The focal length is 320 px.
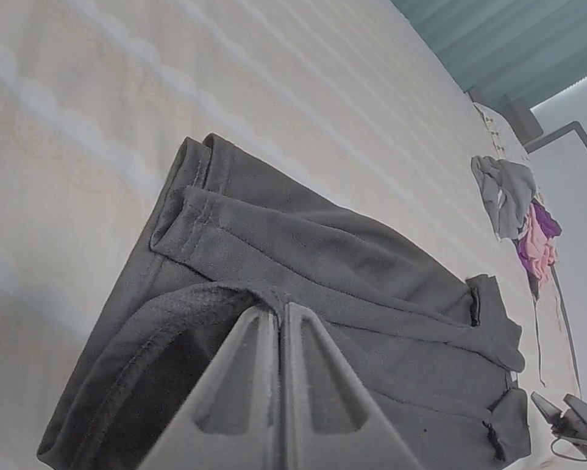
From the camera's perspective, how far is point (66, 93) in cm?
13.0

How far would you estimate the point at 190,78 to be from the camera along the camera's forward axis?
195mm

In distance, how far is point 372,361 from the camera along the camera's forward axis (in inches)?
8.81

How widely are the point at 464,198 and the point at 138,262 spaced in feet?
1.914

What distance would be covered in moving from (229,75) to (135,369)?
0.685 ft

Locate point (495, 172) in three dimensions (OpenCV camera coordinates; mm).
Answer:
(514, -133, 718)

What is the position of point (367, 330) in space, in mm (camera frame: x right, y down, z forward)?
(52, 69, 228)

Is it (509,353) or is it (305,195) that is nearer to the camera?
(305,195)

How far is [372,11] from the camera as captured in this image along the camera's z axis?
0.642 meters

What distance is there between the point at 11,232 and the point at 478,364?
1.476 ft

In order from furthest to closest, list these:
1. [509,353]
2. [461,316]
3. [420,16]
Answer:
1. [420,16]
2. [509,353]
3. [461,316]

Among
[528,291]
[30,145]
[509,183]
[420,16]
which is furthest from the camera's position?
[420,16]

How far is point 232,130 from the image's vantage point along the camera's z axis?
0.212 metres

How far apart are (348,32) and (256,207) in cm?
43.9

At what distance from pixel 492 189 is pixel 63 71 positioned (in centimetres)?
82.2

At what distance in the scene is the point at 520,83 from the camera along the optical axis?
1.520 meters

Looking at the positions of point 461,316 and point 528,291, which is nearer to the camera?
point 461,316

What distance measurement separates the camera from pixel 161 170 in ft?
0.539

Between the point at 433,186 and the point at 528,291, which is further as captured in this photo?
the point at 528,291

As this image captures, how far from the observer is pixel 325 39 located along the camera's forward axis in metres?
0.376

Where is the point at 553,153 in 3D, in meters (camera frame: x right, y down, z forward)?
(1.438, -0.358, 1.411)

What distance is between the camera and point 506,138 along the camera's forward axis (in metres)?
1.231

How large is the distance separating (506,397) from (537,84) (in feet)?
6.446
